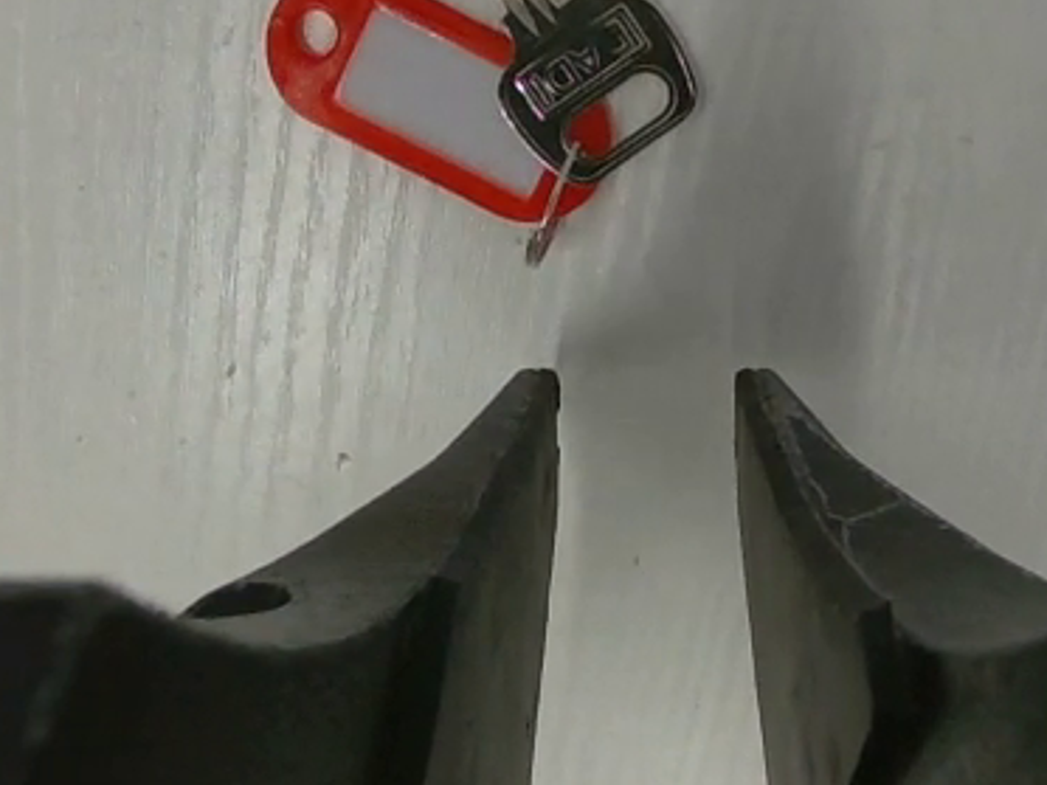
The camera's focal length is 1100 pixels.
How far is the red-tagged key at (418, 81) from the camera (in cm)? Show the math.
Actual span: about 3.5 cm
Edges: (274, 9), (511, 128)
Span in pixels = sqrt((511 - 274)^2 + (128 - 9)^2) = 265 px
Depth = focal length * actual span / span in pixels = 1100 * 3.5 / 265 = 14.5 cm
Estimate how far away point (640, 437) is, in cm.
15.9
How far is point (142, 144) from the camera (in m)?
0.151
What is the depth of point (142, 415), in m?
0.160
